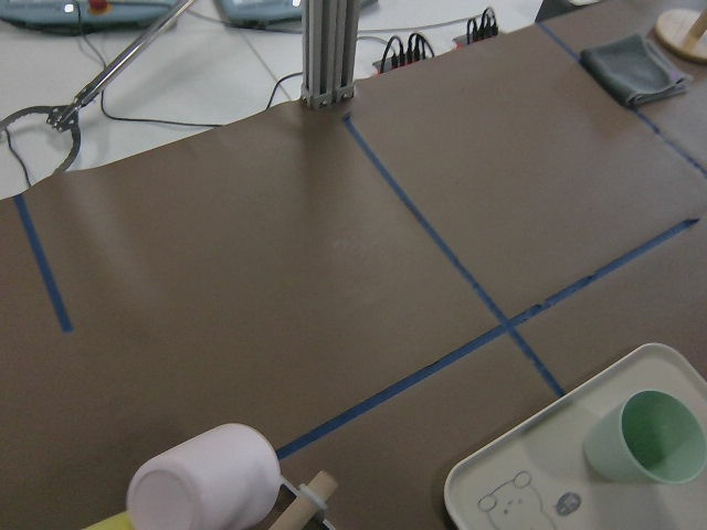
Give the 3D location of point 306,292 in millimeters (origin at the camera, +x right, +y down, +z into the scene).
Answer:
(-51, 26, 554)

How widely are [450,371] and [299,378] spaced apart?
0.152m

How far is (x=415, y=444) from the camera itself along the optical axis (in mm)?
485

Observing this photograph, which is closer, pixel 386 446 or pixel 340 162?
pixel 386 446

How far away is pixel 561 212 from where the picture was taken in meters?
0.636

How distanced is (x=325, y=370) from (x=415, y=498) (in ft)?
0.473

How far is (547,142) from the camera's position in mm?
693

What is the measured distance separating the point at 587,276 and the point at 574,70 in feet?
1.192

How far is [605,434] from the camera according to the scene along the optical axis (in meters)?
0.460

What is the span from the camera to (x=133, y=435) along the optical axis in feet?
1.538

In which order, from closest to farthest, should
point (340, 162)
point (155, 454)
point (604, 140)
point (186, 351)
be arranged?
point (155, 454) → point (186, 351) → point (340, 162) → point (604, 140)

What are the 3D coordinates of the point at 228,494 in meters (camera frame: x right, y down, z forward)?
(-0.079, 0.143, 0.324)

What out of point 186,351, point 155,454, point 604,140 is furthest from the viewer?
point 604,140

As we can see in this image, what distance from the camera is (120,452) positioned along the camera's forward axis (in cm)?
46.1

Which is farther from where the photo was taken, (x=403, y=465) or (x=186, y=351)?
(x=186, y=351)

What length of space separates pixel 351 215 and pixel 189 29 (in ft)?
1.825

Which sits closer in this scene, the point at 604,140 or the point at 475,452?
the point at 475,452

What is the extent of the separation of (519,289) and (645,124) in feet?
1.168

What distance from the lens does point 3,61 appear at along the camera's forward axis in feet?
2.737

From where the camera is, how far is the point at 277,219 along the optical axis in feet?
1.955

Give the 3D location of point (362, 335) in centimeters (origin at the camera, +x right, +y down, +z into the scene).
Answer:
(0.9, 7.0, 53.5)

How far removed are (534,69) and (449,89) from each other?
147 mm

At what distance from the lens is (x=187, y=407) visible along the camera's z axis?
1.589 ft
